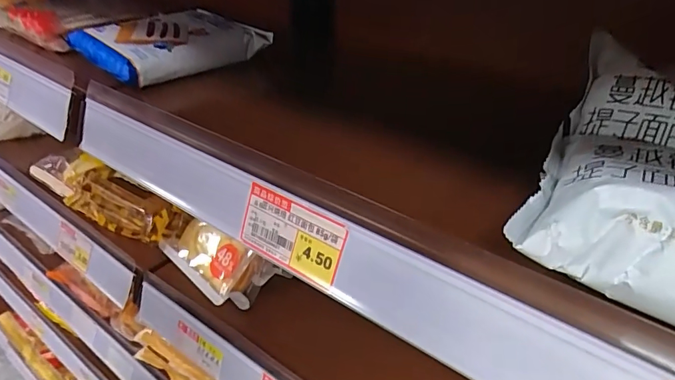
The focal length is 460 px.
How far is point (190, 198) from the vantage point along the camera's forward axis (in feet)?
0.97

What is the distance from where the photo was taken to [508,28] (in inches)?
16.39

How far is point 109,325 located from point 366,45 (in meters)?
0.54

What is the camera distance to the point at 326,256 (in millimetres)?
246

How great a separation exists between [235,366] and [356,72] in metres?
0.40

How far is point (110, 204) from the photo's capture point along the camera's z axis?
0.51 meters

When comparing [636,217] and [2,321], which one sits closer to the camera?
[636,217]

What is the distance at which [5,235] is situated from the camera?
0.83m

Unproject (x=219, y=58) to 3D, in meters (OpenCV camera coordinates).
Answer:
(-0.106, -0.118, 0.411)

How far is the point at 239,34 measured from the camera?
0.42m

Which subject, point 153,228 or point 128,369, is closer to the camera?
point 153,228

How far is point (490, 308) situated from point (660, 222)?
7.3 centimetres

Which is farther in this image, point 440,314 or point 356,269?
point 356,269

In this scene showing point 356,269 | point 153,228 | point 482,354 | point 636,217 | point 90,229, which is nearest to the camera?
point 636,217

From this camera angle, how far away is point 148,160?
319mm

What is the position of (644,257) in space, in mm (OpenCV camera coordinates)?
(115, 25, 173)

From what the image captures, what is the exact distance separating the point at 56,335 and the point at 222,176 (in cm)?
91.6

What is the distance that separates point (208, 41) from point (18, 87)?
0.17 metres

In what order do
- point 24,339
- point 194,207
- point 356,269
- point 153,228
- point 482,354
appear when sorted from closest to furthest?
1. point 482,354
2. point 356,269
3. point 194,207
4. point 153,228
5. point 24,339

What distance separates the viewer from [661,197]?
17.5 centimetres

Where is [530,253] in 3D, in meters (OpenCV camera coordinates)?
(0.077, 0.025, 0.183)

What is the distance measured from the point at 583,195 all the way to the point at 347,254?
112mm

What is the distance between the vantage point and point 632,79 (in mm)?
250
